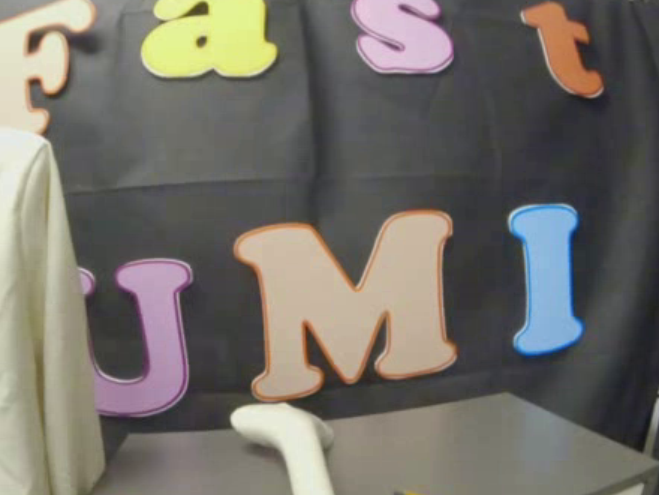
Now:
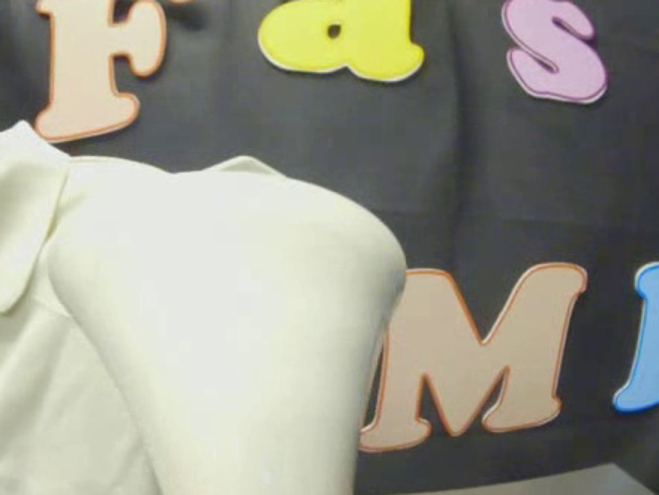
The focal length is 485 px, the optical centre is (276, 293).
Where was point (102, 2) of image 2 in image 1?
[19, 37]
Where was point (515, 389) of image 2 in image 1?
[401, 333]
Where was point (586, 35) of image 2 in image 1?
[432, 15]
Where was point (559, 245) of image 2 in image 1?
[420, 196]
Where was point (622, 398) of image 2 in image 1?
[523, 340]
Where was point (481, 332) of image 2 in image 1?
[353, 278]
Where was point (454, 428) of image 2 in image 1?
[347, 375]
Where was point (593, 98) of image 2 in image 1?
[440, 67]
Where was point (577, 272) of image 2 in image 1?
[440, 217]
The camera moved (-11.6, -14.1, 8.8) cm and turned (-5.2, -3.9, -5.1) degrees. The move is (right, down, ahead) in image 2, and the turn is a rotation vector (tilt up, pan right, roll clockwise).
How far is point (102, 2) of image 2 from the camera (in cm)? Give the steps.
Same point in image 1: (19, 37)
Lens distortion: too large to triangulate
Estimated depth ≈ 59.0 cm
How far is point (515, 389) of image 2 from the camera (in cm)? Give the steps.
Same point in image 1: (401, 333)
Lens distortion: too large to triangulate
Estimated depth ≈ 65.3 cm
